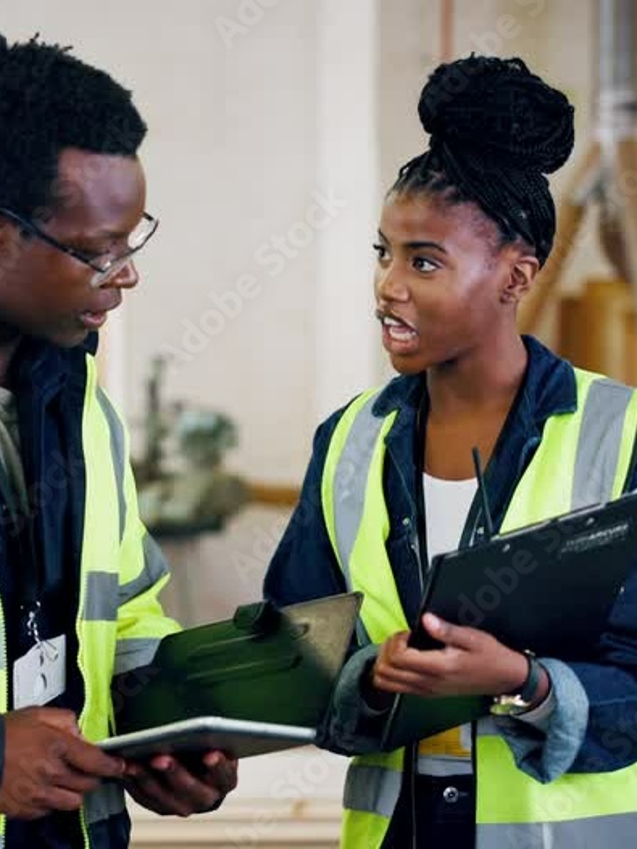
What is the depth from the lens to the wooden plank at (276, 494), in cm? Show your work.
Edge pixels: (247, 493), (298, 497)
True size parallel to the image plane ≈ 20.6 cm
Apparent size = √((298 − 247)² + (497 − 493)²) = 51 px
Focal length ≈ 1610 px
Distance = focal length × true size ÷ apparent size = 1610 × 20.6 ÷ 51 = 650.3 cm
